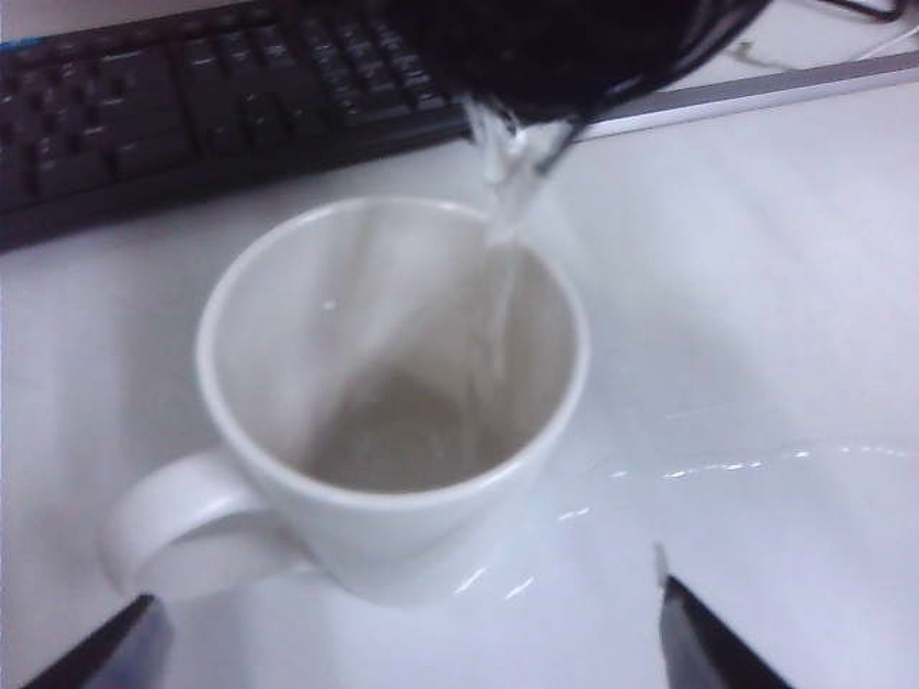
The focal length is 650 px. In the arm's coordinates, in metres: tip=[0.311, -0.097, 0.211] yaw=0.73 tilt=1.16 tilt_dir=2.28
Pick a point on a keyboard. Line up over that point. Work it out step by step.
Keyboard: at (125, 118)
Going straight down, the gripper lands: below the image
Error right in the image: about -0.157 m
Error up in the image: about 0.252 m
Image right, in the arm's axes = (cos(yaw), sin(yaw)) = (cos(0.73), sin(0.73)) = (0.745, 0.667)
Image up, in the arm's axes = (-sin(yaw), cos(yaw)) = (-0.667, 0.745)
Move = error right * image right + error up * image up = -0.157 * (0.745, 0.667) + 0.252 * (-0.667, 0.745) = (-0.285, 0.083) m
Target = tip + move = (0.311, -0.097) + (-0.285, 0.083) = (0.026, -0.014) m
Distance to move = sqrt((-0.285)^2 + 0.083^2) = 0.297 m
Lined up before the move (within 0.02 m)? 0.297 >= 0.02, so no
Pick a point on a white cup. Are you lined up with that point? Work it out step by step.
White cup: at (352, 300)
Going straight down, the gripper lands: below the image
Error right in the image: about -0.024 m
Error up in the image: about 0.094 m
Image right, in the arm's axes = (cos(yaw), sin(yaw)) = (cos(0.73), sin(0.73)) = (0.745, 0.667)
Image up, in the arm's axes = (-sin(yaw), cos(yaw)) = (-0.667, 0.745)
Move = error right * image right + error up * image up = -0.024 * (0.745, 0.667) + 0.094 * (-0.667, 0.745) = (-0.081, 0.054) m
Target = tip + move = (0.311, -0.097) + (-0.081, 0.054) = (0.230, -0.043) m
Distance to move = sqrt((-0.081)^2 + 0.054^2) = 0.097 m
Lined up (within 0.02 m)? 0.097 >= 0.02, so no
